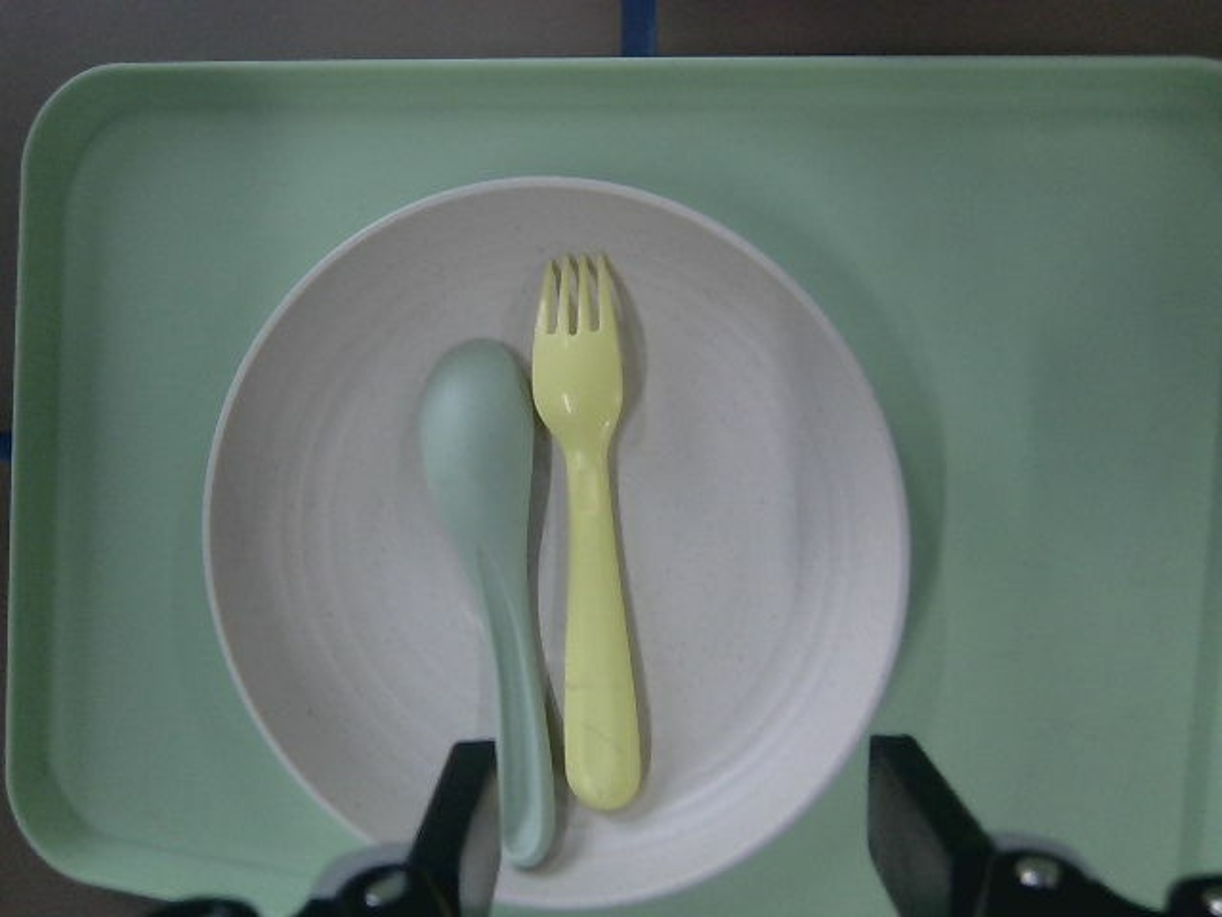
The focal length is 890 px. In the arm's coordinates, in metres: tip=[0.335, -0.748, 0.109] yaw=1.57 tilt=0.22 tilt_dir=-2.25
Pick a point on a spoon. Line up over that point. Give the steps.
Spoon: pixel (478, 415)
Spot straight below the gripper: (717, 669)
Offset right in the image ≈ -0.065 m
Offset up in the image ≈ 0.075 m
Image right, in the arm's axes = (cos(yaw), sin(yaw)) = (cos(1.57), sin(1.57)) = (0.001, 1.000)
Image up, in the arm's axes = (-sin(yaw), cos(yaw)) = (-1.000, 0.001)
Move = offset right * image right + offset up * image up = -0.065 * (0.001, 1.000) + 0.075 * (-1.000, 0.001) = (-0.075, -0.065) m
Target = tip + move = (0.335, -0.748) + (-0.075, -0.065) = (0.260, -0.813) m
Distance to move = sqrt((-0.075)^2 + (-0.065)^2) = 0.099 m
Lined up before the move (within 0.02 m)? 0.099 >= 0.02, so no
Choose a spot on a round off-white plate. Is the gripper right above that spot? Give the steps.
Round off-white plate: pixel (757, 472)
Spot straight below the gripper: (717, 669)
Offset right in the image ≈ 0.013 m
Offset up in the image ≈ 0.057 m
Image right, in the arm's axes = (cos(yaw), sin(yaw)) = (cos(1.57), sin(1.57)) = (0.001, 1.000)
Image up, in the arm's axes = (-sin(yaw), cos(yaw)) = (-1.000, 0.001)
Move = offset right * image right + offset up * image up = 0.013 * (0.001, 1.000) + 0.057 * (-1.000, 0.001) = (-0.057, 0.013) m
Target = tip + move = (0.335, -0.748) + (-0.057, 0.013) = (0.278, -0.735) m
Distance to move = sqrt((-0.057)^2 + 0.013^2) = 0.058 m
Lined up (within 0.02 m)? 0.058 >= 0.02, so no
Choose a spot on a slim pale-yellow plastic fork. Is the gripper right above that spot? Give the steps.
Slim pale-yellow plastic fork: pixel (579, 373)
Spot straight below the gripper: (717, 669)
Offset right in the image ≈ -0.035 m
Offset up in the image ≈ 0.086 m
Image right, in the arm's axes = (cos(yaw), sin(yaw)) = (cos(1.57), sin(1.57)) = (0.001, 1.000)
Image up, in the arm's axes = (-sin(yaw), cos(yaw)) = (-1.000, 0.001)
Move = offset right * image right + offset up * image up = -0.035 * (0.001, 1.000) + 0.086 * (-1.000, 0.001) = (-0.086, -0.035) m
Target = tip + move = (0.335, -0.748) + (-0.086, -0.035) = (0.249, -0.783) m
Distance to move = sqrt((-0.086)^2 + (-0.035)^2) = 0.093 m
Lined up (within 0.02 m)? 0.093 >= 0.02, so no
